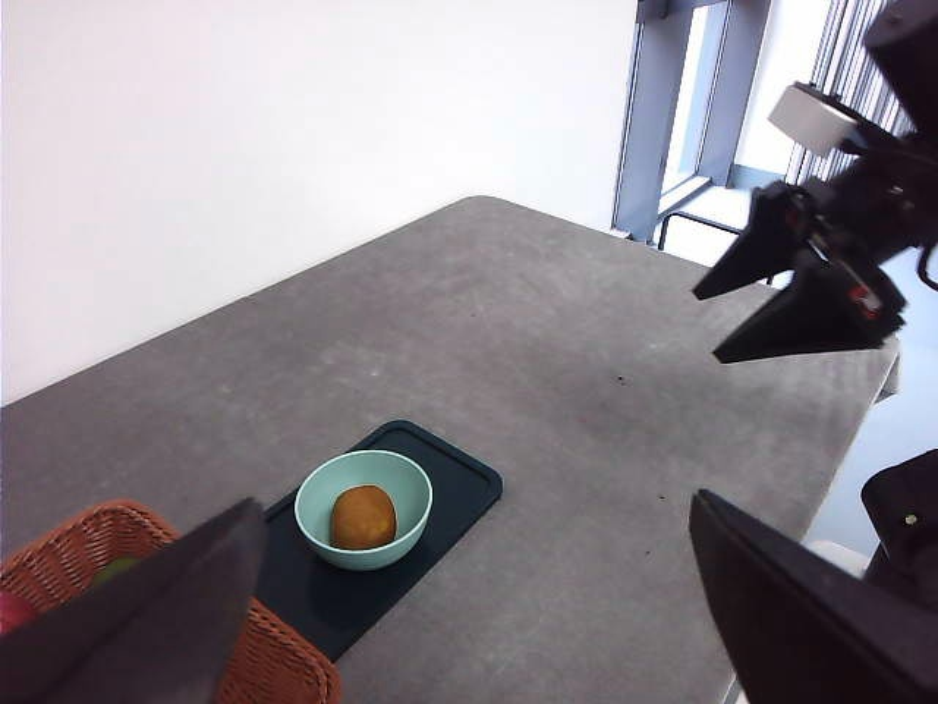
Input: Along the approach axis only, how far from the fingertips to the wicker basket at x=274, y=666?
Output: ~266 millimetres
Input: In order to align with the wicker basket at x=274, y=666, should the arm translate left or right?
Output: left
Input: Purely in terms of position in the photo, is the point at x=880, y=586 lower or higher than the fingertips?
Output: lower
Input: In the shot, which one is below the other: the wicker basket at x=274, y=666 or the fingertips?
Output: the wicker basket at x=274, y=666
